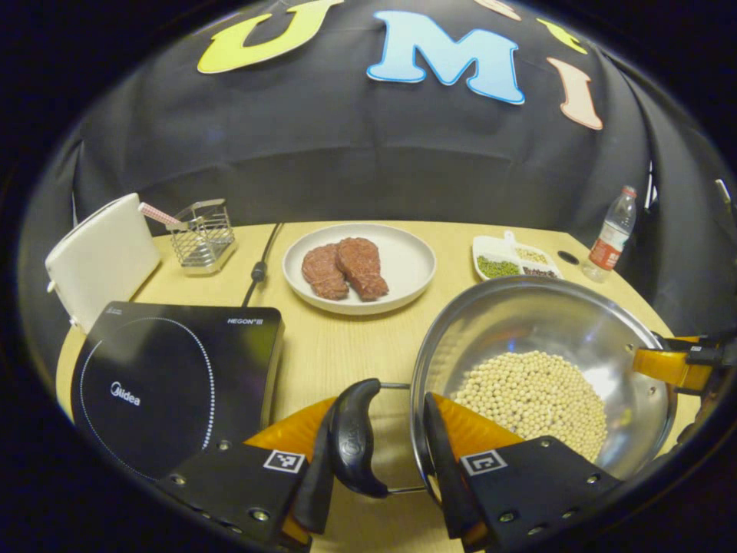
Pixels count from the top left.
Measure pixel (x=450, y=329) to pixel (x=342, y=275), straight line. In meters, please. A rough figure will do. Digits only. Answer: 0.20
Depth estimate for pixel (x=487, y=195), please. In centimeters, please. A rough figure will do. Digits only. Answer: 54
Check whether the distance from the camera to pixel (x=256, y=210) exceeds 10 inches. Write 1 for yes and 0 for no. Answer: 1
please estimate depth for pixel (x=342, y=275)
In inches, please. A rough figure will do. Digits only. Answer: 13
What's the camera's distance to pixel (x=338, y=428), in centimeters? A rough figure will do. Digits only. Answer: 10
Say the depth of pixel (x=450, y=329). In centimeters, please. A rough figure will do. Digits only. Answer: 18
